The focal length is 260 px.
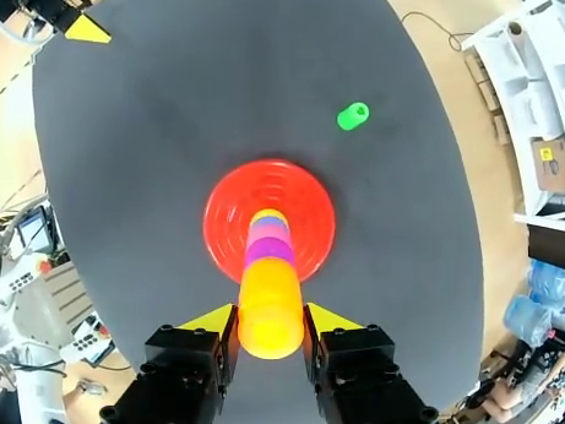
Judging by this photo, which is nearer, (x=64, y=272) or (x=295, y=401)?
(x=295, y=401)

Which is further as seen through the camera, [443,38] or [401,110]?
[443,38]

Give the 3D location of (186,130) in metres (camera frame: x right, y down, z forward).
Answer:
(-0.128, -0.110, 0.321)

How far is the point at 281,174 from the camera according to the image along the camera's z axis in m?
0.315

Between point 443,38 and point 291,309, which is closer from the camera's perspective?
point 291,309

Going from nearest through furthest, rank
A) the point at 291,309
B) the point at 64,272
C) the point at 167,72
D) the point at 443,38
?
the point at 291,309 → the point at 167,72 → the point at 64,272 → the point at 443,38

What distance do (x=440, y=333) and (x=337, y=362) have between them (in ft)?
1.492

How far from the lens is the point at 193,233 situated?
0.336m

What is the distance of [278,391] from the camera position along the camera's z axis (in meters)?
0.372

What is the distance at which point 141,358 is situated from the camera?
0.352 m

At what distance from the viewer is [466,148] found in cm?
110.1

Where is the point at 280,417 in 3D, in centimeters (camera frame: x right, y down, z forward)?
(-0.3, 39.1, 38.0)

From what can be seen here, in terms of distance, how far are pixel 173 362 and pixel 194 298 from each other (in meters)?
0.301

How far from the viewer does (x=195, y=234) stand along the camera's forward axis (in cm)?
33.6

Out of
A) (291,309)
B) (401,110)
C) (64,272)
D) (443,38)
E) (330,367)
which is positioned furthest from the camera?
(443,38)

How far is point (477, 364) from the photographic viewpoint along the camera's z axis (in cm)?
40.4

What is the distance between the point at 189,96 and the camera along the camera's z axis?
1.037 ft

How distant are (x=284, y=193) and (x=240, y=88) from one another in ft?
0.509

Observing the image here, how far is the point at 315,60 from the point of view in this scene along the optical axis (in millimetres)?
321

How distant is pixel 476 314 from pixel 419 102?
1.369 ft

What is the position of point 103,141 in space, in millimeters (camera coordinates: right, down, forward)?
(-269, -107, 312)

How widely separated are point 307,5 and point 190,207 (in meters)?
0.357

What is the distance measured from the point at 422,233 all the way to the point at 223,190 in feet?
0.971
